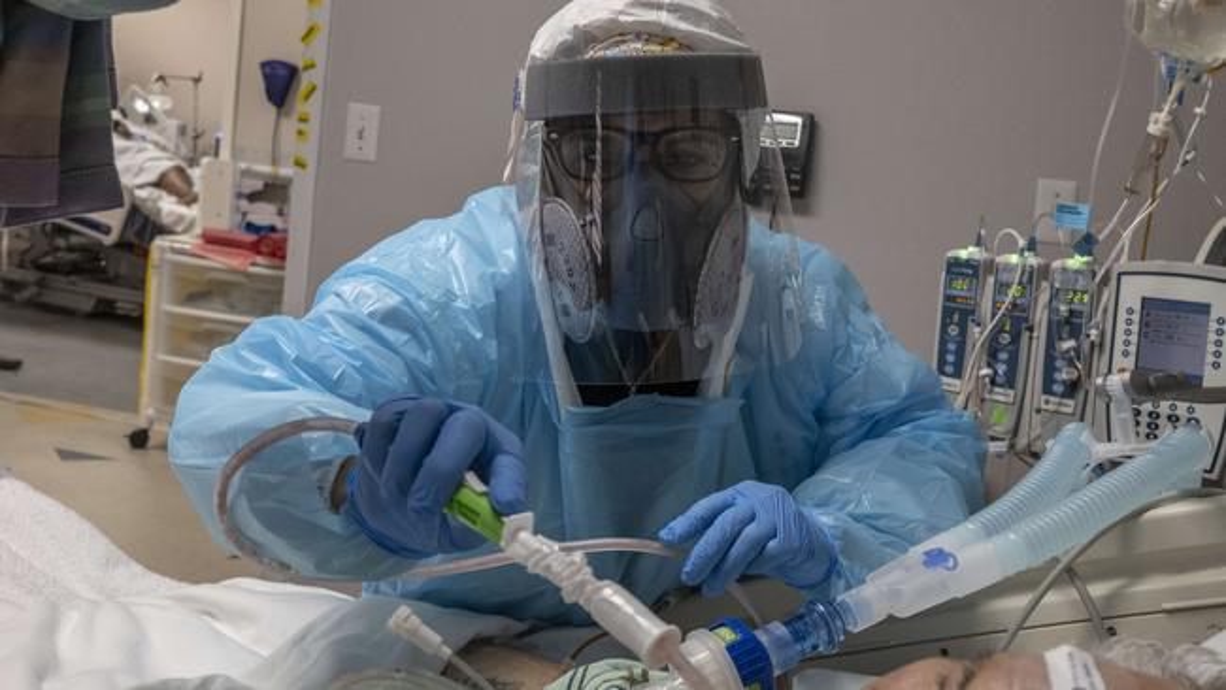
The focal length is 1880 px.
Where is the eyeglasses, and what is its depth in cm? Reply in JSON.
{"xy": [627, 147], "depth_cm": 140.8}
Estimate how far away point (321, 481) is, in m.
1.27
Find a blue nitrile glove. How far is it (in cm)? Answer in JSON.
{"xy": [429, 474], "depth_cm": 113.1}
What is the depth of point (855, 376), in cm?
159.4
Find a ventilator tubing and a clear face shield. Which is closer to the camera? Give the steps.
Ventilator tubing: pixel (1025, 538), depth ≈ 121.5 cm
Clear face shield: pixel (657, 223), depth ≈ 141.1 cm
Comparison: 121.5 < 141.1
Answer: ventilator tubing
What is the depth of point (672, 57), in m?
1.40
